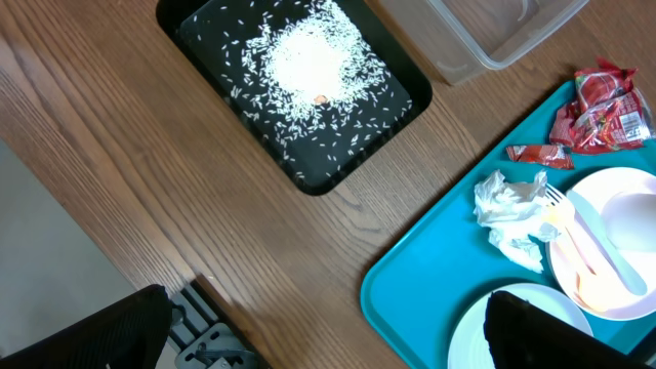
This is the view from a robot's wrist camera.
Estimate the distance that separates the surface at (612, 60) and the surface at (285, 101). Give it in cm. about 42.3 cm
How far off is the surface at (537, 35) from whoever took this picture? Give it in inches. about 12.4 in
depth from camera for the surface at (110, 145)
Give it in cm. about 37.7 cm
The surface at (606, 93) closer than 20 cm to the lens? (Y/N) N
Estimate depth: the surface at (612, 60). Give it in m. about 0.425 m
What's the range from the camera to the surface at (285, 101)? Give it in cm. about 38.9 cm
